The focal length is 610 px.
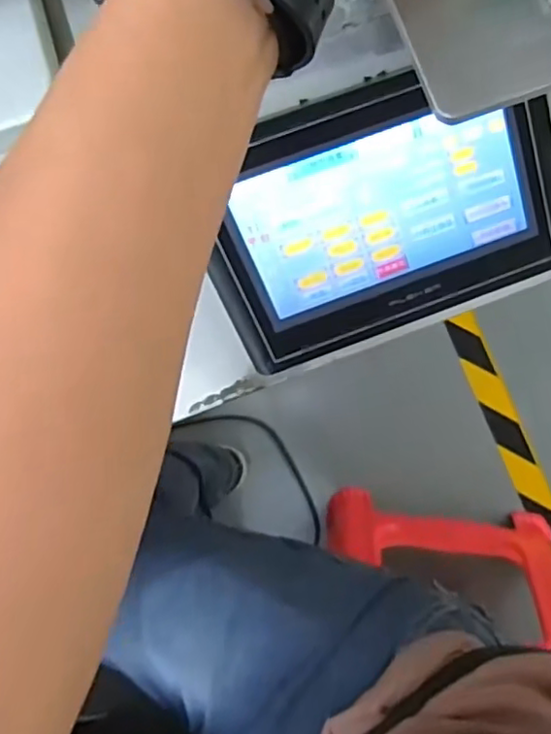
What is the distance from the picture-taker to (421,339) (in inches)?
41.87

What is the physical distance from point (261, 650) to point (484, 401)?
2.111 feet

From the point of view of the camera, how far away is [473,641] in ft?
1.629

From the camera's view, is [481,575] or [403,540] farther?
[481,575]

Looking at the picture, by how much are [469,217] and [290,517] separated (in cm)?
83.2

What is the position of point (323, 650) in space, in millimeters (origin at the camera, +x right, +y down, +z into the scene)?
(44, 199, 517)

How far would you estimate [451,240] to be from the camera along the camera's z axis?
1.105ft

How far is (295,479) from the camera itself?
1.104 meters

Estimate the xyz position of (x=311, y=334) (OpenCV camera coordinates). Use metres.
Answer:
(0.024, -0.022, 0.369)

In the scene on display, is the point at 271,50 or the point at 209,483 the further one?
the point at 209,483

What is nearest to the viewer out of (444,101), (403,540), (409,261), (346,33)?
(444,101)

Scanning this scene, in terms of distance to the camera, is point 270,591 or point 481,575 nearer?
point 270,591

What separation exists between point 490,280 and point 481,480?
2.547 ft

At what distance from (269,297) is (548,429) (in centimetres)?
103.4

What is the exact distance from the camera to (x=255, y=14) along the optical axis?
0.150 meters

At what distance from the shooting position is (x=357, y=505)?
1010mm

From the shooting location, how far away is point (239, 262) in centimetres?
33.7

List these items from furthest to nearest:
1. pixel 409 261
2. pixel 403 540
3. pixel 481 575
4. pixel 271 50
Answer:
1. pixel 481 575
2. pixel 403 540
3. pixel 409 261
4. pixel 271 50

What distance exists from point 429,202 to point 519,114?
0.068 metres

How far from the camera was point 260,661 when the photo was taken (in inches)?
20.91

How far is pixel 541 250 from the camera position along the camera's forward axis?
339 mm

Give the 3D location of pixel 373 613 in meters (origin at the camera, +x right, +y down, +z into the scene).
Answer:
(0.084, 0.182, 0.529)

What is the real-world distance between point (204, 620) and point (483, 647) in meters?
0.215
